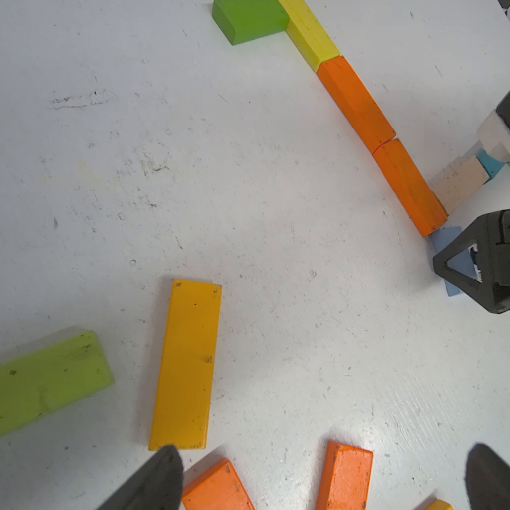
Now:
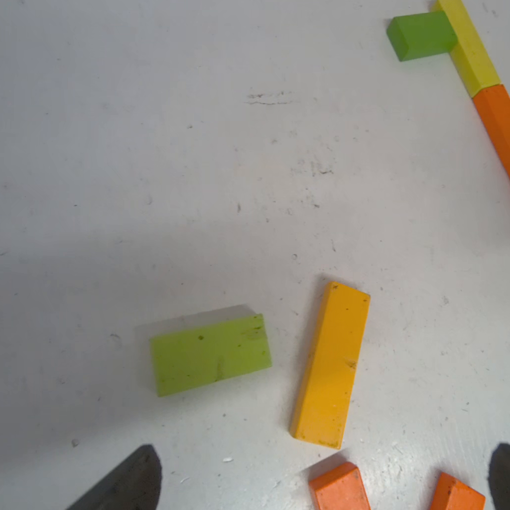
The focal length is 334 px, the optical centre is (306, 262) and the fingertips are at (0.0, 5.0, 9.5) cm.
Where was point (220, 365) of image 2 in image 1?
[42, 397]
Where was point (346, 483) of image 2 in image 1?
[216, 481]
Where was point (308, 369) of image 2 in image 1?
[158, 376]
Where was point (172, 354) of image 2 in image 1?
out of view
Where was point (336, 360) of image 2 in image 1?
[188, 359]
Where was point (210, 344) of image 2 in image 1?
[26, 377]
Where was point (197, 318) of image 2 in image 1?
[15, 352]
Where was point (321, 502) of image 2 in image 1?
[190, 507]
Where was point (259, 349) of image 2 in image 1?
[92, 367]
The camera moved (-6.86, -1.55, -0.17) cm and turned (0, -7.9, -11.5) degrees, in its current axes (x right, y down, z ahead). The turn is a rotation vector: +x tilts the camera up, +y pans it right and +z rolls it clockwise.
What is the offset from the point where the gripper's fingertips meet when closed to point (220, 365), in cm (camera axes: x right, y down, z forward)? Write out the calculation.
In image 1: (42, 397)
Lens distortion: small
Corrected for the turn = (42, 397) rotated by (0, 7.9, 11.5) degrees = (91, 338)
Parallax in x = 91 - 220 = -129 px
Pixels from centre = 91 - 306 = -215 px
Depth = (focal length × move right - pixels from centre × move ahead) / parallax = (334 × (-6.86) - (-215) × (-0.17)) / (-129) = (-2291.24 - 36.55) / (-129) = -2327.79 / (-129) = 18.0 cm
Right of the camera ≈ -4.7 cm
Down from the camera ≈ 5.3 cm
Offset = (right, down, depth) - fingertips = (-4.7, 5.3, 18.0) - (0.0, 5.0, 9.5) = (-4.7, 0.3, 8.5) cm
Between the fingers? no
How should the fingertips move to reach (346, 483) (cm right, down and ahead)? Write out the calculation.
In image 1: (216, 481)
Lens distortion: small
Corrected for the turn = (216, 481) rotated by (0, 7.9, 11.5) degrees = (224, 456)
Parallax in x = 224 - 346 = -122 px
Pixels from centre = 224 - 306 = -82 px
Depth = (focal length × move right - pixels from centre × move ahead) / parallax = (334 × (-6.86) - (-82) × (-0.17)) / (-122) = (-2291.24 - 13.94) / (-122) = -2305.18 / (-122) = 18.9 cm
Right of the camera ≈ 2.2 cm
Down from the camera ≈ 11.8 cm
Offset = (right, down, depth) - fingertips = (2.2, 11.8, 18.9) - (0.0, 5.0, 9.5) = (2.2, 6.8, 9.4) cm
Between the fingers? no
